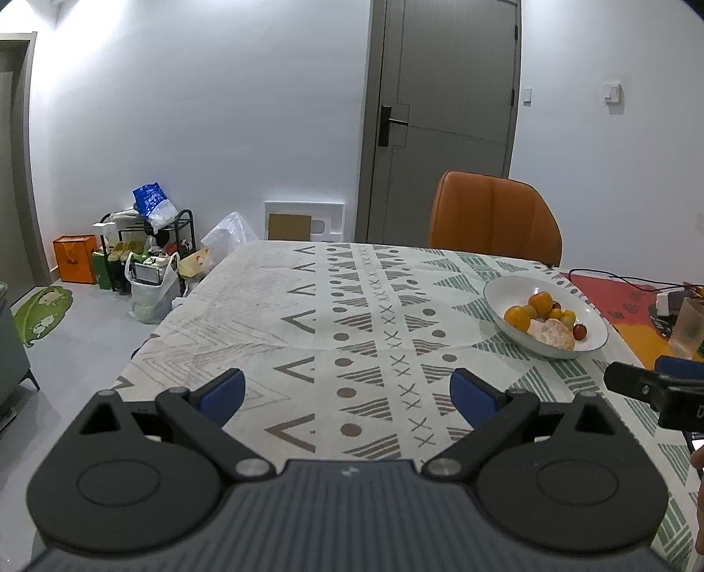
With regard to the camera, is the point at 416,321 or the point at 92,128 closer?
the point at 416,321

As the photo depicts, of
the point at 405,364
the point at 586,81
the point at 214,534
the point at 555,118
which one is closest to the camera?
the point at 214,534

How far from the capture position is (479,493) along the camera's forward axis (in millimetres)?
50

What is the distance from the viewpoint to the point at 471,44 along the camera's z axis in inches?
53.72

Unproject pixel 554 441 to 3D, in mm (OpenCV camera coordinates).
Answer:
(49, 35, 61)

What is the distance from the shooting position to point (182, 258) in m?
1.760

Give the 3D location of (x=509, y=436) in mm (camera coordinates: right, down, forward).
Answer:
(41, 36, 71)

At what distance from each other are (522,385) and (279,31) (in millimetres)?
1928

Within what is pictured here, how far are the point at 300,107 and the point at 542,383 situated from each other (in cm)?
173.2

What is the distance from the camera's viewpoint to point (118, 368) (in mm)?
1241

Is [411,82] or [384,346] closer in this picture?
[384,346]

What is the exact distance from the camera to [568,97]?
104.1 centimetres

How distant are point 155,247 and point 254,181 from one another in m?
0.710

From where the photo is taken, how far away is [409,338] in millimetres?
399

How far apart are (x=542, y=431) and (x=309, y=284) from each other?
0.440 meters

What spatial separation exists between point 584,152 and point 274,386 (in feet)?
4.784

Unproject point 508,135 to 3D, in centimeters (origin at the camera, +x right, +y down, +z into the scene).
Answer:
(94.5, -93.9, 161.2)

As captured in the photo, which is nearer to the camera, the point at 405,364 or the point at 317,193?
the point at 405,364

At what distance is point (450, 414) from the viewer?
0.290 metres

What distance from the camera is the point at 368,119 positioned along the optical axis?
1.593 m

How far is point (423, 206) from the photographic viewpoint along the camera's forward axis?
182.1 cm

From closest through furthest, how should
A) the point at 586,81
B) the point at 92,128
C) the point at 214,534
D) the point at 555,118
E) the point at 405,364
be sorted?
1. the point at 214,534
2. the point at 405,364
3. the point at 586,81
4. the point at 555,118
5. the point at 92,128

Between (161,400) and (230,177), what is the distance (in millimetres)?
1890
